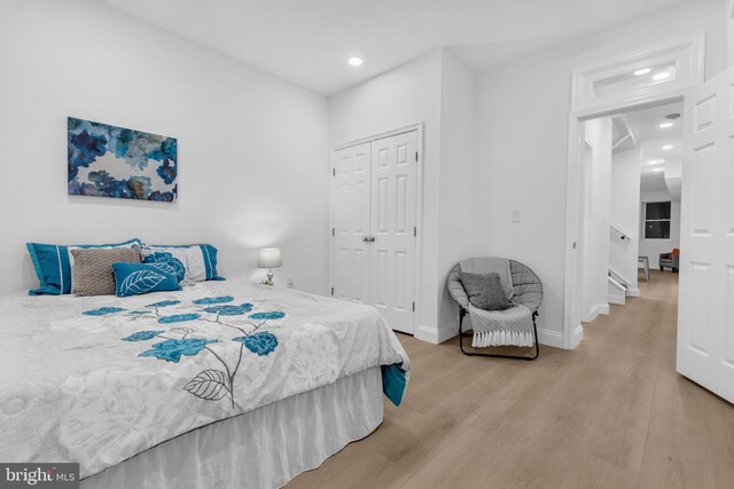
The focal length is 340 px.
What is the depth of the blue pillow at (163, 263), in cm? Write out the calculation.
Opposite edges: (143, 255), (184, 277)
Physical span ~ 35.8 cm
Span in the image = sqrt((184 - 143)**2 + (277 - 255)**2) = 47 px
Depth = focal length * physical span / span in the image = 340 * 35.8 / 47 = 259.0 cm
